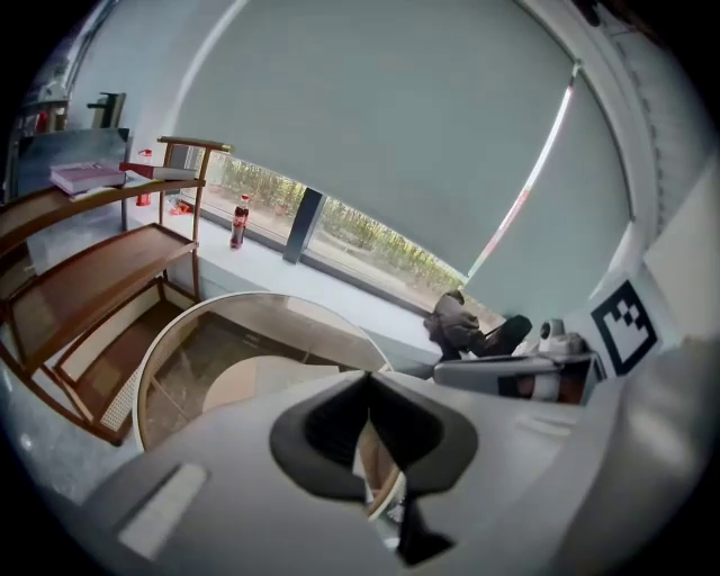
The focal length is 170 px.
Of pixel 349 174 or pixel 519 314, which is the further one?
pixel 519 314

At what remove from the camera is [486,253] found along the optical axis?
75.5cm

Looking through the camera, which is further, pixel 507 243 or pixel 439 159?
pixel 507 243

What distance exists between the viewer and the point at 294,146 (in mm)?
515

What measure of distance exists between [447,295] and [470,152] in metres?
0.759

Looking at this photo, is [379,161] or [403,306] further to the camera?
[403,306]

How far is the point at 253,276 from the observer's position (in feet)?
1.968

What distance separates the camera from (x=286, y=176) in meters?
0.571

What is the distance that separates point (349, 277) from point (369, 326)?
313mm

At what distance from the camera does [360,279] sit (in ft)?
3.013

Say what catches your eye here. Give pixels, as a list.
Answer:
- book [172,174]

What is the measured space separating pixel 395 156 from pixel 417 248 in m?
0.509

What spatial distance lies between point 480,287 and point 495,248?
23.3 cm

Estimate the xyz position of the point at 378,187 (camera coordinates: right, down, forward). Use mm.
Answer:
(52, -398, 608)

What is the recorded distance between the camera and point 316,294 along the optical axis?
0.717 meters

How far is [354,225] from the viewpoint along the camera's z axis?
2.846ft

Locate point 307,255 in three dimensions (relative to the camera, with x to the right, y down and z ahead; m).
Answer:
(-0.296, -0.167, 0.837)

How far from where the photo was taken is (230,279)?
22.15 inches
